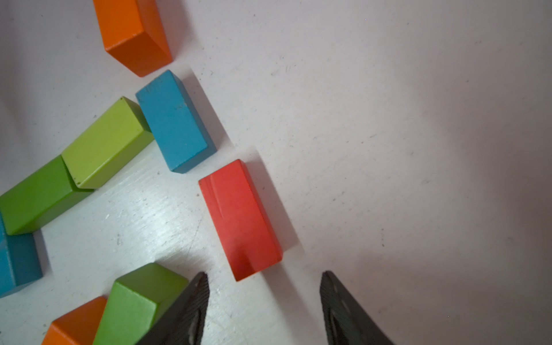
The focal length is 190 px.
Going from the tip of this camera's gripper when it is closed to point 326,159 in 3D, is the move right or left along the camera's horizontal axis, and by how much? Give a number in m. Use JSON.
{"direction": "right", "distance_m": 0.038}

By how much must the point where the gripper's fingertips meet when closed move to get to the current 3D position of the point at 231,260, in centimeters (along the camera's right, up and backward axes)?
(-2.1, 0.3, -1.7)

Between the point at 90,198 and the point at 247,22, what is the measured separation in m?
0.171

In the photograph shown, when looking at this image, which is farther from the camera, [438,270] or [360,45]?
[360,45]

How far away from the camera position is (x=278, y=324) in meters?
0.118

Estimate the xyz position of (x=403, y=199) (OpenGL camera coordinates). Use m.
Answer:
(0.082, -0.016, -0.115)

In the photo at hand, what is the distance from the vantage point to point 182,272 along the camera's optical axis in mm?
130

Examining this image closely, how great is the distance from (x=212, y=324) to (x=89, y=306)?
81 millimetres

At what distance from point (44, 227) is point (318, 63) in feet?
0.774

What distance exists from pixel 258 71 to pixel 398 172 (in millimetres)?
111

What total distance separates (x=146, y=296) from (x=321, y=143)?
12.9cm

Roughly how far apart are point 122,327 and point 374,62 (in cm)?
20.6

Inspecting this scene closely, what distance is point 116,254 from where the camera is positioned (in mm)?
139

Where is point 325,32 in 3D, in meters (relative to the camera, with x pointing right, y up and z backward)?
(0.041, 0.090, -0.133)

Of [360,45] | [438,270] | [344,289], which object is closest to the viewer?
[344,289]

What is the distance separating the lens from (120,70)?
0.155 m

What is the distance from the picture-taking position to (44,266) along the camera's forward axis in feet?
0.479

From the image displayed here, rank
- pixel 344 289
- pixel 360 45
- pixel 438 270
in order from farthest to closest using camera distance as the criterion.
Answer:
1. pixel 360 45
2. pixel 438 270
3. pixel 344 289

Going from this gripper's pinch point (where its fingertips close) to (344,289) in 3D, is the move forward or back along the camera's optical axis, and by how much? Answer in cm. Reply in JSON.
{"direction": "back", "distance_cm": 1.7}

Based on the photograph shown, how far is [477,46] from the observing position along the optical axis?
0.388 feet

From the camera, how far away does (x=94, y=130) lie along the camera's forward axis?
135 mm

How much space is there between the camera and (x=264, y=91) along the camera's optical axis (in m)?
0.135

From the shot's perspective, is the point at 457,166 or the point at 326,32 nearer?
the point at 457,166

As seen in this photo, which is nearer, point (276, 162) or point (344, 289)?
point (344, 289)

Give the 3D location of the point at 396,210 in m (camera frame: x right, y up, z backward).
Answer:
(0.077, -0.021, -0.115)

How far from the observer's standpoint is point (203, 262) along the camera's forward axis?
12.9 centimetres

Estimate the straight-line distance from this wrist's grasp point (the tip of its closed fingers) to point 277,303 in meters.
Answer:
0.036
